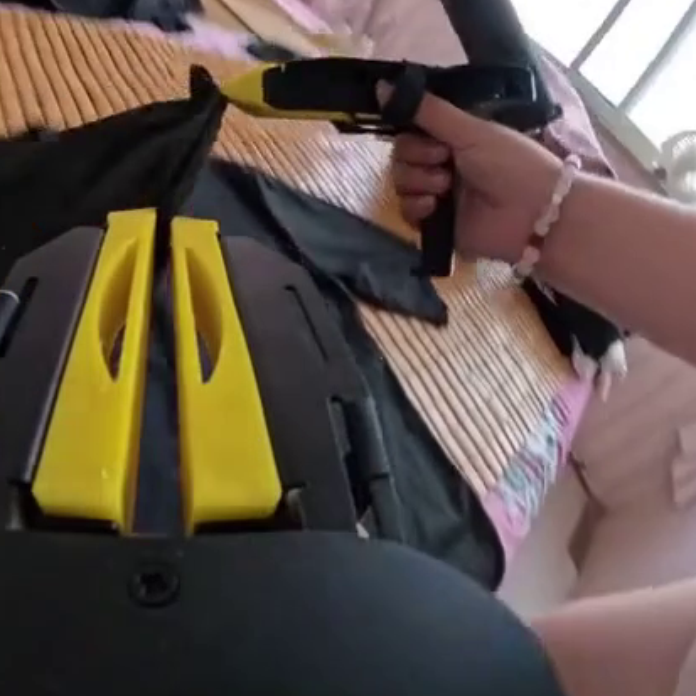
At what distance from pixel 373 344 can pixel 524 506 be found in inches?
13.68

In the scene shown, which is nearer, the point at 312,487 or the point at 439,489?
the point at 312,487

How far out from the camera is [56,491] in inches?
2.33

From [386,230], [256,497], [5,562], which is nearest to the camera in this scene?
[5,562]

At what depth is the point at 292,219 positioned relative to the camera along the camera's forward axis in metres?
0.650

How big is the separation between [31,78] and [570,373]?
3.934 ft

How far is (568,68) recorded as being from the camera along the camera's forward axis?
2.035 meters

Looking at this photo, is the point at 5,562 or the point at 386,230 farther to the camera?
the point at 386,230

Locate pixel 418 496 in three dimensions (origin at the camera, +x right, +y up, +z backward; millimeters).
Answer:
(84, -164, -541)

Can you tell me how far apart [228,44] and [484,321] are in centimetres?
86.5

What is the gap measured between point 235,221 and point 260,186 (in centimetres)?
8.1

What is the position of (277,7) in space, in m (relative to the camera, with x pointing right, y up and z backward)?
(-0.192, 1.284, -1.502)

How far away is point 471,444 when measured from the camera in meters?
0.669

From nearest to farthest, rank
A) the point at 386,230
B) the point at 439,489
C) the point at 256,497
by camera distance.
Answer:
the point at 256,497
the point at 439,489
the point at 386,230

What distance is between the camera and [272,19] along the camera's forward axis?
1.346 metres

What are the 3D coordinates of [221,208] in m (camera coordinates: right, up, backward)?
(-0.159, 0.178, -0.578)

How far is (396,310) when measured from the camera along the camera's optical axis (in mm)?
718

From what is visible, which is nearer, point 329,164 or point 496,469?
point 496,469

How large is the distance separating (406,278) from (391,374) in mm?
209

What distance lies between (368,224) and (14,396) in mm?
760

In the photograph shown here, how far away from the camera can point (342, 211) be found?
29.96 inches

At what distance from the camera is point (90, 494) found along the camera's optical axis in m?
0.061

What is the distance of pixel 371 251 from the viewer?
0.741 metres
